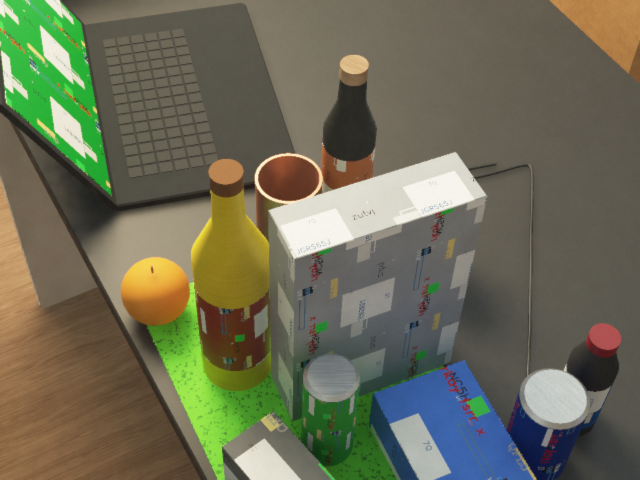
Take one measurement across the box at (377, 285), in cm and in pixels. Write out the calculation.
Actual size ≈ 20.6 cm
Endpoints: (270, 319), (473, 255)
Apparent size = √((473 - 270)² + (319 - 255)²) = 213 px
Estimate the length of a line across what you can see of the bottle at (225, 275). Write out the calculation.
Actual size ≈ 7.0 cm
Endpoints: (193, 276), (268, 274)
Apparent size = √((268 - 193)² + (276 - 274)²) = 75 px
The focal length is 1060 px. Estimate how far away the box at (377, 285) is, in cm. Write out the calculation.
Depth = focal length × actual size / apparent size = 1060 × 20.6 / 213 = 102.5 cm
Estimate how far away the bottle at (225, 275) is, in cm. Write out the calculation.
Depth = focal length × actual size / apparent size = 1060 × 7.0 / 75 = 98.9 cm
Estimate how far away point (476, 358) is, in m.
1.164
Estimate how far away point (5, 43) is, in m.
1.195
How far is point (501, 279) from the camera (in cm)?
123.4
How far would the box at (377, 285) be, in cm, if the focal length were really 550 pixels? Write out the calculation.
Depth = focal length × actual size / apparent size = 550 × 20.6 / 213 = 53.2 cm
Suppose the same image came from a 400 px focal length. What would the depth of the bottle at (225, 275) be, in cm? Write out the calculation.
Depth = focal length × actual size / apparent size = 400 × 7.0 / 75 = 37.3 cm
